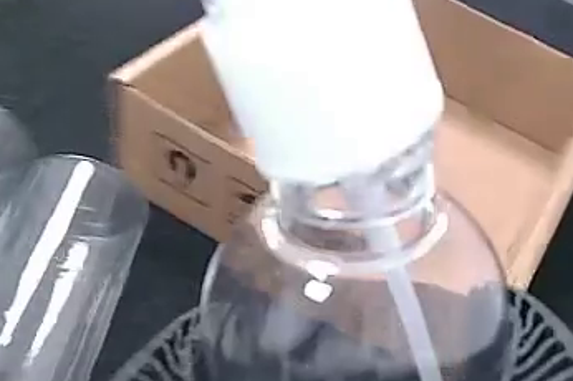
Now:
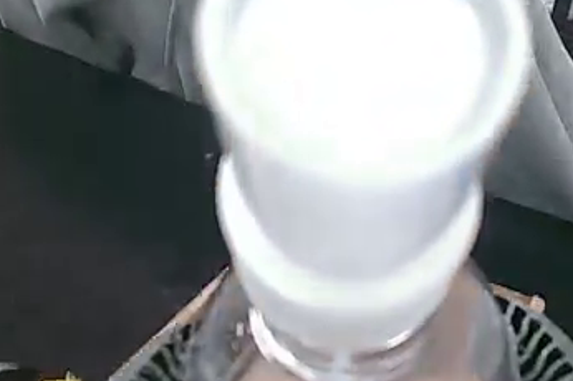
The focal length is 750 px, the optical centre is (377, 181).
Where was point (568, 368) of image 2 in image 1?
on the gripper
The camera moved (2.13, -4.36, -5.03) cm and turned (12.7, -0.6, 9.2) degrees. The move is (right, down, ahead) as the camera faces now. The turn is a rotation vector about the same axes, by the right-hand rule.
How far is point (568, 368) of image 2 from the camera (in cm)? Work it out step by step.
Match in image 1: it moves with the camera, so can't triangulate
Depth: about 10.2 cm
